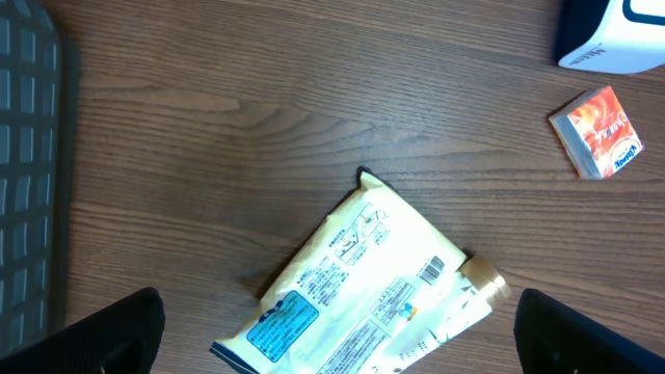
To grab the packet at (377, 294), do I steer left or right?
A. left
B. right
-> B. right
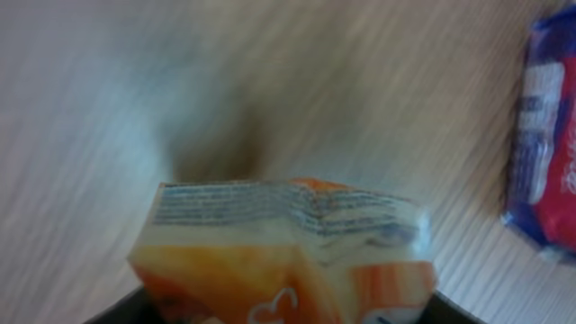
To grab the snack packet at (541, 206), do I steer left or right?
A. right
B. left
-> A. right
